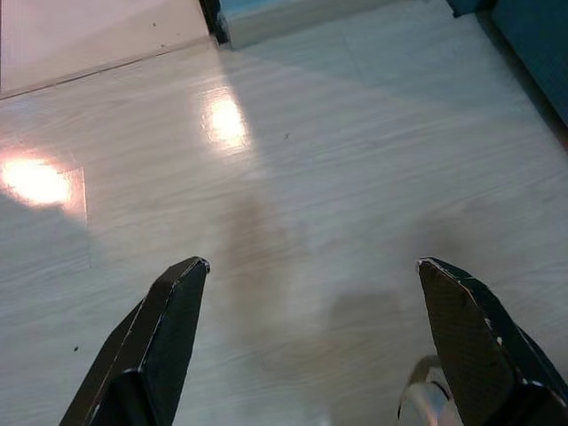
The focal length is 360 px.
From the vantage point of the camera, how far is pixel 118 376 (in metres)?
0.064

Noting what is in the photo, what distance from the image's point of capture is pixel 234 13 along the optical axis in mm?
636

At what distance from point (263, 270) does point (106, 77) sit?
0.517 m

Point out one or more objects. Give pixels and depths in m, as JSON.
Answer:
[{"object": "pale wood floor", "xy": [293, 151], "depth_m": 0.598}]

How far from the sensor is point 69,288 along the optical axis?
1.772 ft

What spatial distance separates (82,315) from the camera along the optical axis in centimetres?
52.1

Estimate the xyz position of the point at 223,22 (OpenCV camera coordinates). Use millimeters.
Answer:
(-115, -348, 658)

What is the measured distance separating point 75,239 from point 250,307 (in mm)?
308

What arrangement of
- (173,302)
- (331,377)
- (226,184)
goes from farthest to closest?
(226,184) → (331,377) → (173,302)

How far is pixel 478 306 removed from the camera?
78 millimetres

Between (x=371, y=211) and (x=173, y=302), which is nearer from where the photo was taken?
(x=173, y=302)

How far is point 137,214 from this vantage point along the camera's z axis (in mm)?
578

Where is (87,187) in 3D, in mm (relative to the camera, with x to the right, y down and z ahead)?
(-336, -42, 609)

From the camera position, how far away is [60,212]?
1.949 feet

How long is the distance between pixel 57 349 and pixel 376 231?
48.5 cm

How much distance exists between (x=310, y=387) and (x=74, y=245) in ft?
1.375

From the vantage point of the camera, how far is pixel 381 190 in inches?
21.77

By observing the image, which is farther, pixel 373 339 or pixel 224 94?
pixel 224 94
